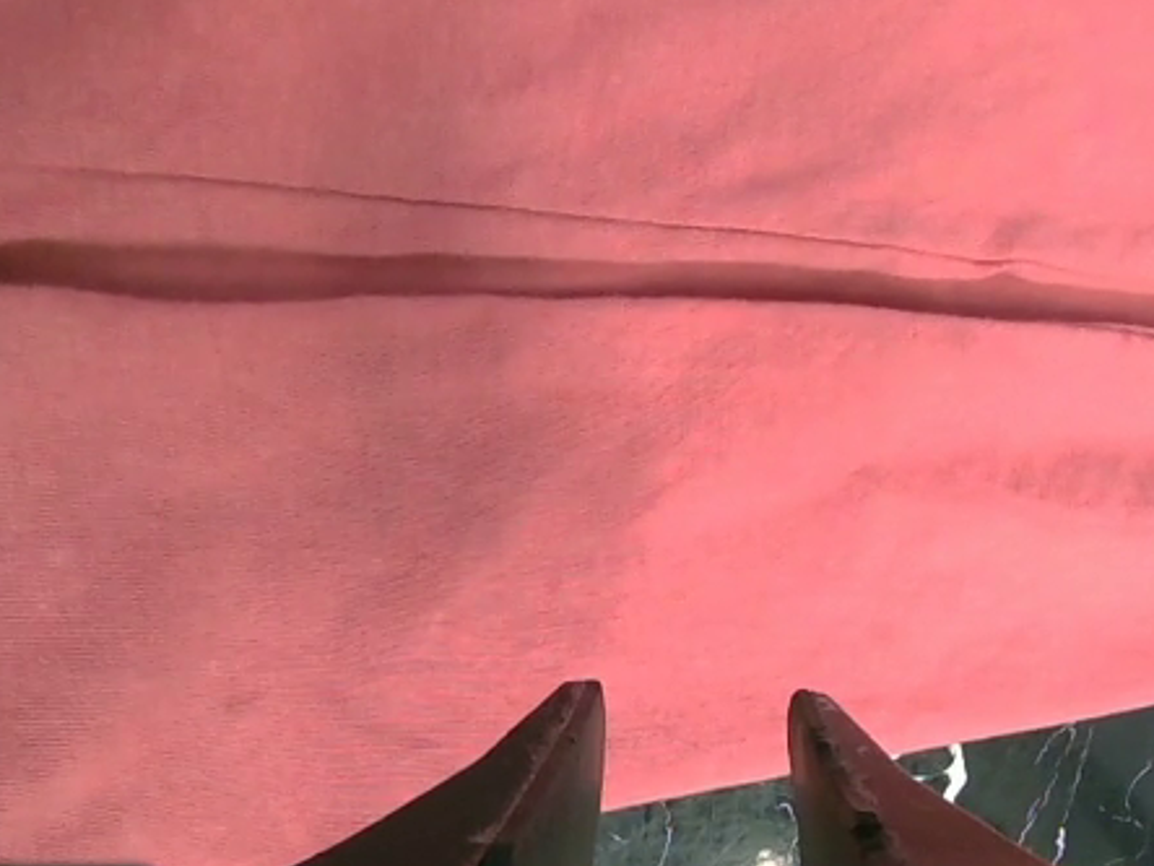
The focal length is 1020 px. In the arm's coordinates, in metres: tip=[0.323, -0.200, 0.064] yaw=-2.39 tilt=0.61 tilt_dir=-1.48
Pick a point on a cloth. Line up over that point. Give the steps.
Cloth: at (983, 339)
Where the gripper would land: (589, 582)
Gap right in the picture ≈ 0.082 m
Gap up in the picture ≈ 0.042 m
Picture right, in the arm's axes = (cos(yaw), sin(yaw)) = (cos(-2.39), sin(-2.39)) = (-0.731, -0.683)
Picture up, in the arm's axes = (-sin(yaw), cos(yaw)) = (0.683, -0.731)
Move = gap right × picture right + gap up × picture up = 0.082 × (-0.731, -0.683) + 0.042 × (0.683, -0.731) = (-0.031, -0.087) m
Goal = tip + move = (0.323, -0.200) + (-0.031, -0.087) = (0.292, -0.287) m
Distance to move = √((-0.031)² + (-0.087)²) = 0.092 m
Already lined up (within 0.02 m)? 0.092 ≥ 0.02, so no
